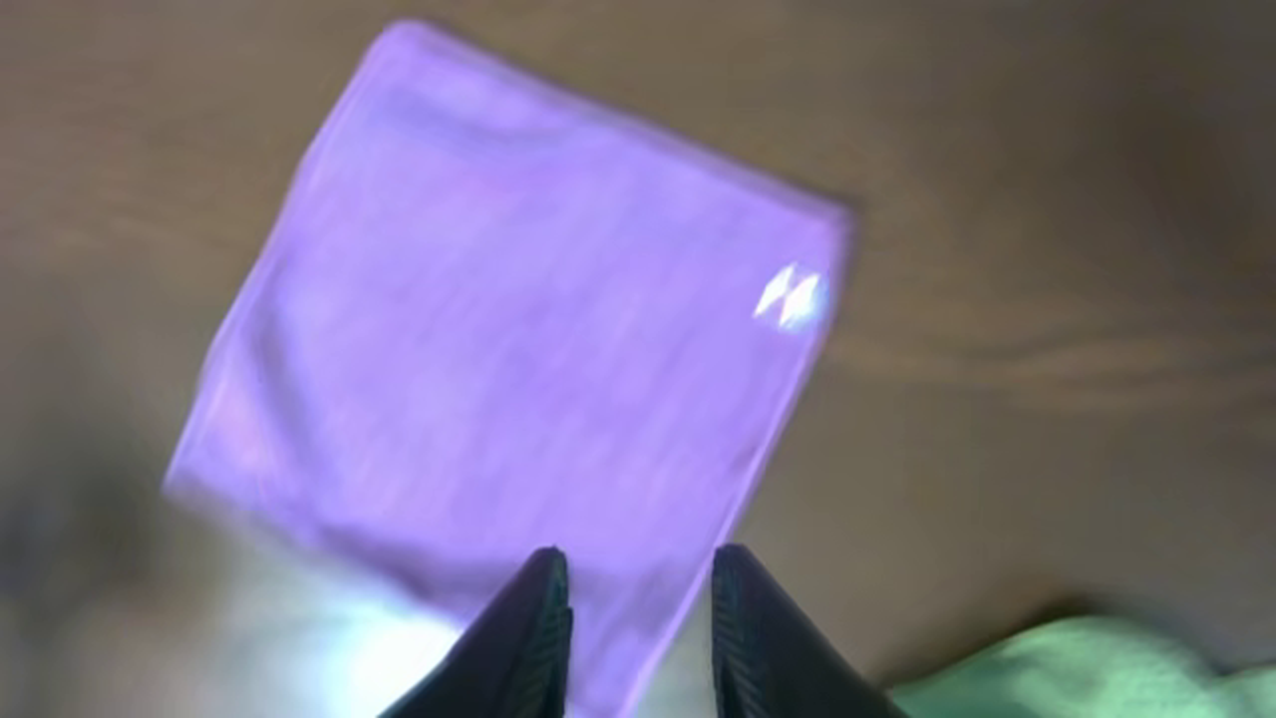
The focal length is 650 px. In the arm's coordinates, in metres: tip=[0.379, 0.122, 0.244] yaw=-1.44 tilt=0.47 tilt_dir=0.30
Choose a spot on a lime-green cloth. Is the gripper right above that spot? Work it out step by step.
Lime-green cloth: pixel (1091, 667)
Spot straight below the gripper: (676, 439)
Error right in the picture ≈ 0.197 m
Error up in the picture ≈ -0.104 m
Picture right, in the arm's axes = (cos(yaw), sin(yaw)) = (cos(-1.44), sin(-1.44)) = (0.130, -0.991)
Picture up, in the arm's axes = (-sin(yaw), cos(yaw)) = (0.991, 0.130)
Move = error right · picture right + error up · picture up = 0.197 · (0.130, -0.991) + (-0.104) · (0.991, 0.130) = (-0.077, -0.209) m
New position = tip + move = (0.379, 0.122) + (-0.077, -0.209) = (0.302, -0.087) m
Distance to move = √((-0.077)² + (-0.209)²) = 0.223 m
Lined up (within 0.02 m)? 0.223 ≥ 0.02, so no
